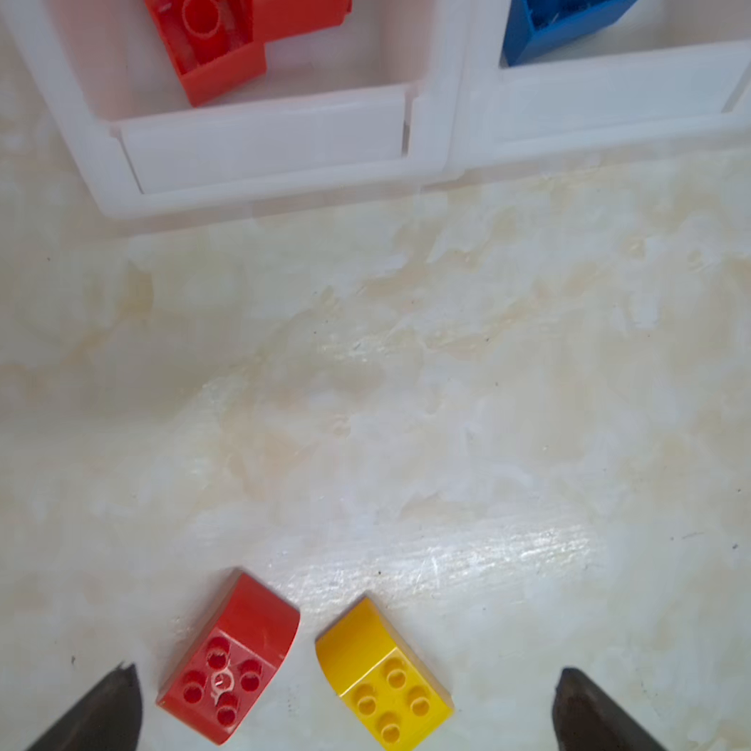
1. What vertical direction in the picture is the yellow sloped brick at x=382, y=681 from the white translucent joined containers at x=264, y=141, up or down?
Down.
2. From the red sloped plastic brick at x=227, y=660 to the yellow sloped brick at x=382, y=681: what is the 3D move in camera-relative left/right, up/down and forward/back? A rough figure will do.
Right: 6 centimeters, then down: 1 centimeter, then forward: 1 centimeter.
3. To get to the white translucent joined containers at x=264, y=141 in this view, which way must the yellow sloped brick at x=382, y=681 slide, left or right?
Left.
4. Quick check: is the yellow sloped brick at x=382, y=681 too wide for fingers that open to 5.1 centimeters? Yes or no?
No.
